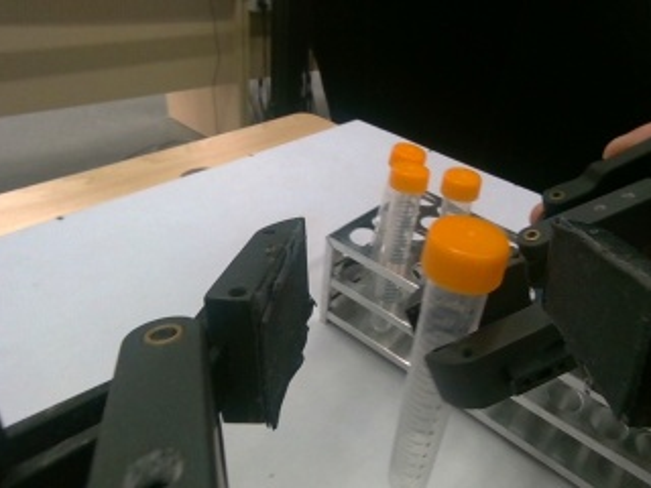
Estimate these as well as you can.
Q: Tell me the width of the orange cap at (464, 255) in the real world. Answer in a sentence.
A: I'd estimate 2.0 cm.
Q: Depth reading at the metal rack? Answer in a sentence.
A: It's 21.3 cm away.
Q: Report the depth value at the orange cap at (464, 255). Tell me briefly.
A: Depth: 10.5 cm.
